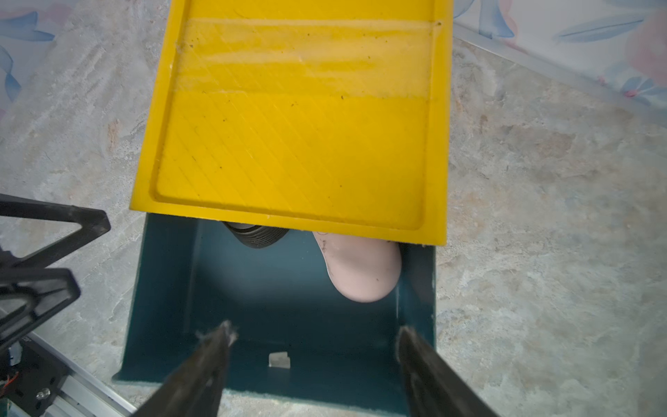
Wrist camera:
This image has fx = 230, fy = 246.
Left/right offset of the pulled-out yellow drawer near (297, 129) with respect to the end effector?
Left 16 millimeters
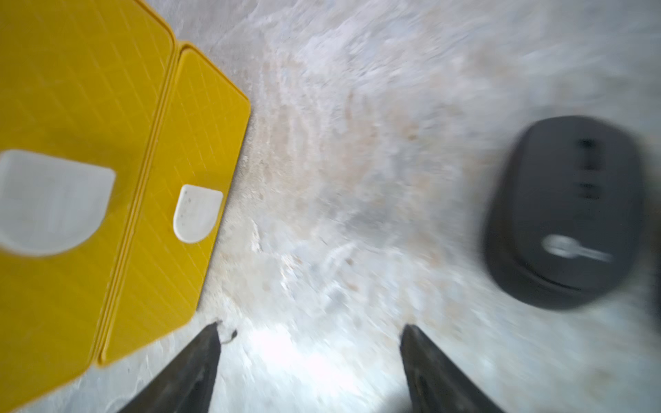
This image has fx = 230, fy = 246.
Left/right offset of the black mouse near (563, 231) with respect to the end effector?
Right 120 millimeters
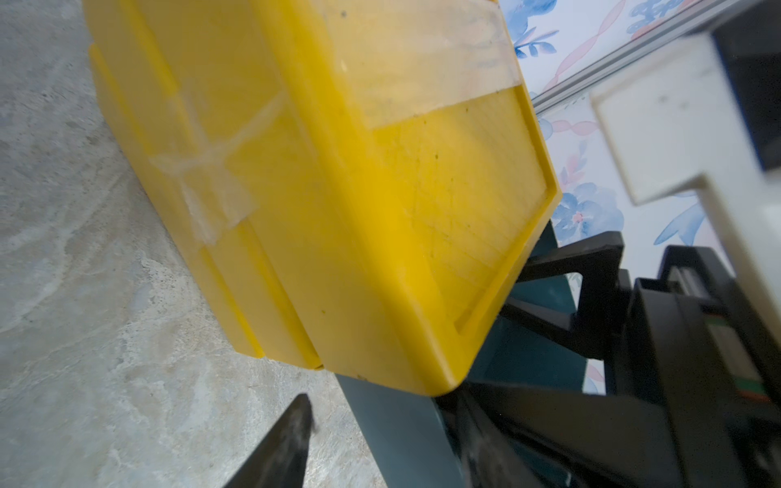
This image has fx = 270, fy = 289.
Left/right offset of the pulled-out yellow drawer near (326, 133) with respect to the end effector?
Left 13 millimeters
